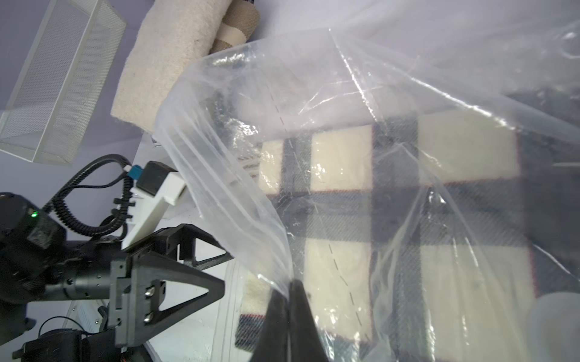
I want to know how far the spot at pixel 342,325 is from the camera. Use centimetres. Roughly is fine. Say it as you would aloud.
twenty-one centimetres
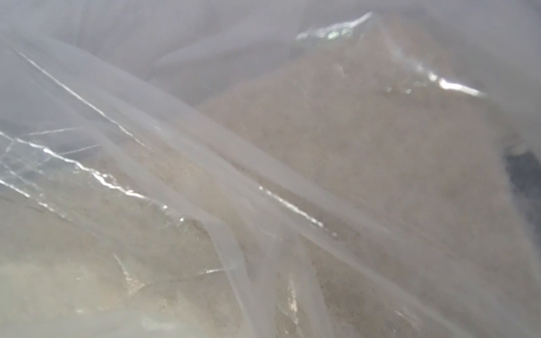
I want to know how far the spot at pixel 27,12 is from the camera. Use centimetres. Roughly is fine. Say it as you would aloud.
twenty-six centimetres
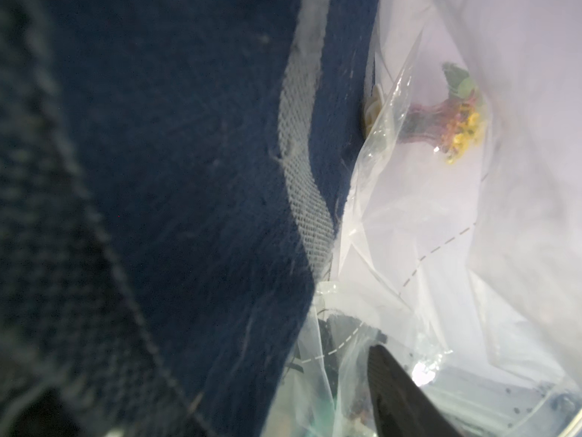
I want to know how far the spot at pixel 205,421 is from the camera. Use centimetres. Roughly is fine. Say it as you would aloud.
six centimetres
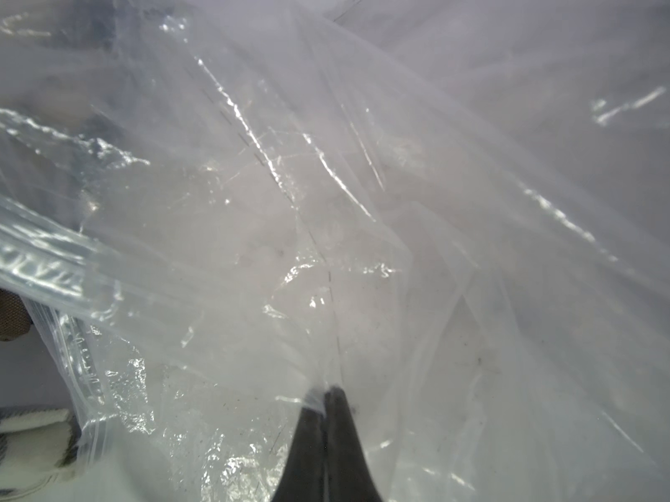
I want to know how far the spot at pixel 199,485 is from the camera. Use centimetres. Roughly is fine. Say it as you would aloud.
nineteen centimetres
